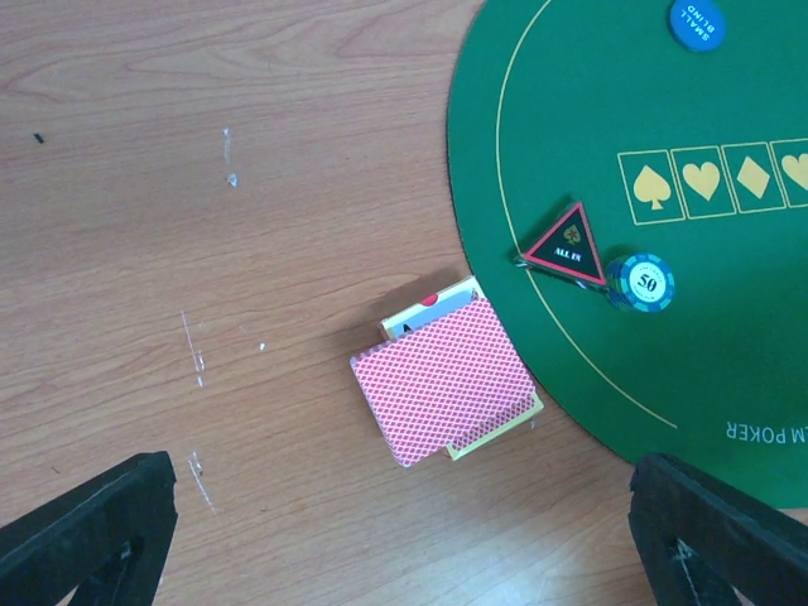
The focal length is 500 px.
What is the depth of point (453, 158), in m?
0.34
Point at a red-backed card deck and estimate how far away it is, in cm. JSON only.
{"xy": [442, 384], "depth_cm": 27.9}
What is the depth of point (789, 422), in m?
0.34
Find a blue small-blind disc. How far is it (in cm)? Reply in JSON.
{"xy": [697, 19], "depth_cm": 38.8}
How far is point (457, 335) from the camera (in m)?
0.28
